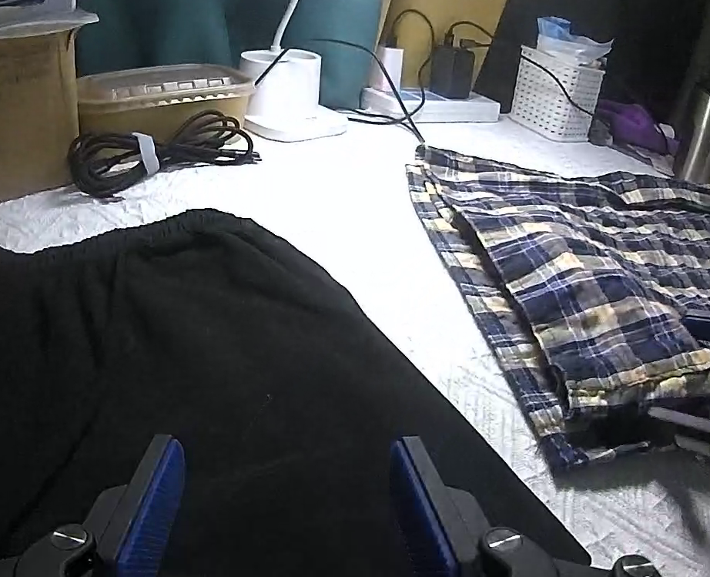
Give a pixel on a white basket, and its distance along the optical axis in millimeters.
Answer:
(557, 98), 571 millimeters

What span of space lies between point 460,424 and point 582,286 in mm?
117

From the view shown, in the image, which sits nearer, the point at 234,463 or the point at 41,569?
the point at 41,569

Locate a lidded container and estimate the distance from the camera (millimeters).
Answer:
[166,95], 336 millimeters

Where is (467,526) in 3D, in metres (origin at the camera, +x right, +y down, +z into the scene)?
(0.023, 0.045, 0.081)

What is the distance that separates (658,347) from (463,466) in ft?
0.433

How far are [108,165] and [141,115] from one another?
0.052 m

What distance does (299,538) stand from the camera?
0.458 ft

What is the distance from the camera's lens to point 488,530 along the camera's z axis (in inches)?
3.11

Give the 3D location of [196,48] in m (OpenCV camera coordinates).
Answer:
(-0.153, -0.250, 0.424)

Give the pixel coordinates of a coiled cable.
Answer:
[160,153]

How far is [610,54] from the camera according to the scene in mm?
711

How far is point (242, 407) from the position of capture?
17.6 cm

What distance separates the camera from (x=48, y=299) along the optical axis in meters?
0.193

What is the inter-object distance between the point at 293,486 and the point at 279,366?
0.056m

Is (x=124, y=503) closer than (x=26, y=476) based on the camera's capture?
Yes

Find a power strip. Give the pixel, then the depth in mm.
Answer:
[437, 106], 554 mm

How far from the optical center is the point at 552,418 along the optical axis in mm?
210

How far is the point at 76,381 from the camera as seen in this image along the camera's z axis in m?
0.166

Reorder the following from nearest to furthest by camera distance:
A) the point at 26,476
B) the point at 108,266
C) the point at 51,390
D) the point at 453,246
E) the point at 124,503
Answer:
the point at 124,503 < the point at 26,476 < the point at 51,390 < the point at 108,266 < the point at 453,246

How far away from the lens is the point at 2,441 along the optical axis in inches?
5.27
